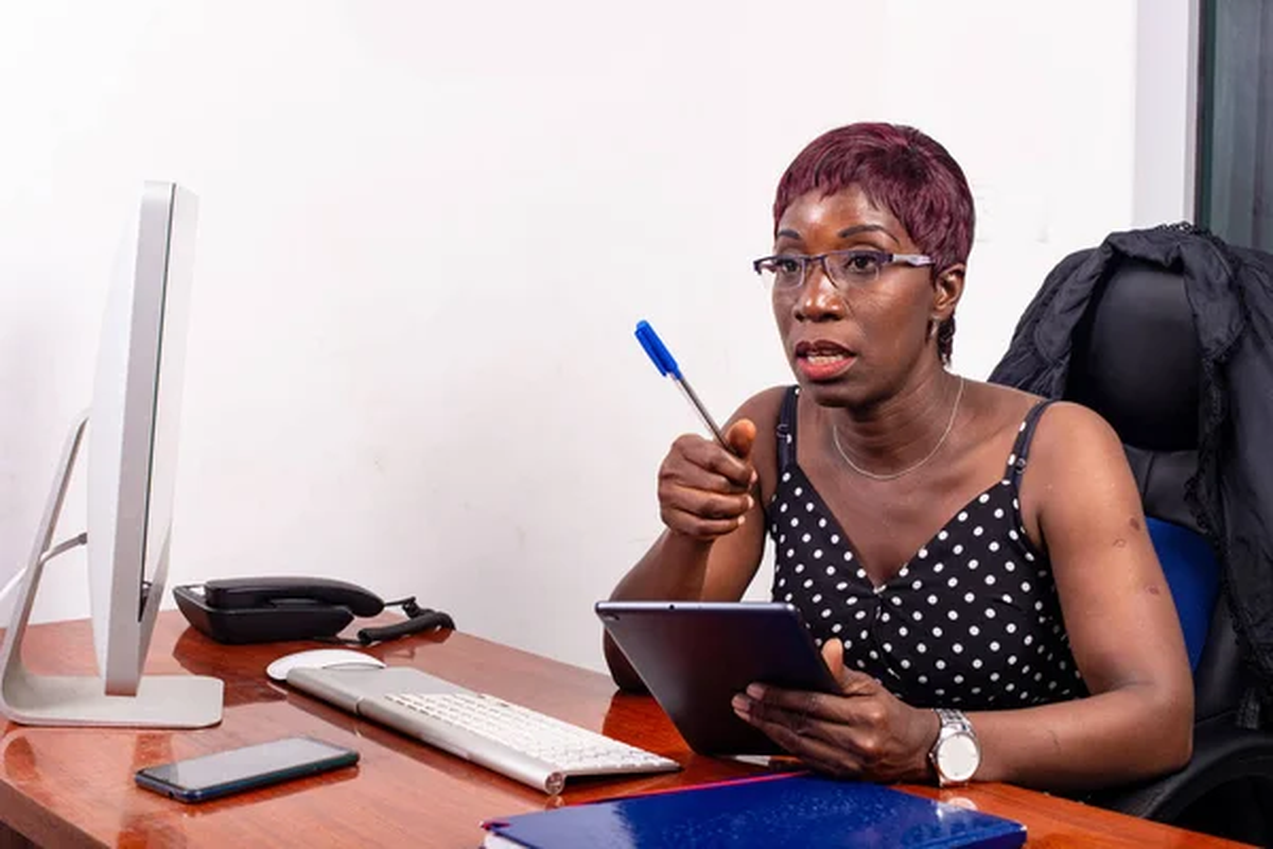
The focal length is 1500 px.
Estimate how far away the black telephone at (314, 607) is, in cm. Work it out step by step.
Edges: (180, 611), (441, 611)
Physical size across the view ~ 31.9 cm
Apparent size = 441 - 180 = 261 px
Depth = focal length * physical size / apparent size = 1500 * 31.9 / 261 = 183.3 cm
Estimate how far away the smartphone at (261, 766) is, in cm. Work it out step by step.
Edges: (149, 791), (345, 747)
Physical size across the view ~ 16.3 cm
Apparent size = sqrt((345 - 149)**2 + (791 - 747)**2) = 201 px
Depth = focal length * physical size / apparent size = 1500 * 16.3 / 201 = 121.6 cm
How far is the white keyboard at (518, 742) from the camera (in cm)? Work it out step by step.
Edges: (360, 704), (679, 768)
Physical size across the view ~ 28.1 cm
Apparent size = sqrt((679 - 360)**2 + (768 - 704)**2) = 325 px
Depth = focal length * physical size / apparent size = 1500 * 28.1 / 325 = 129.7 cm
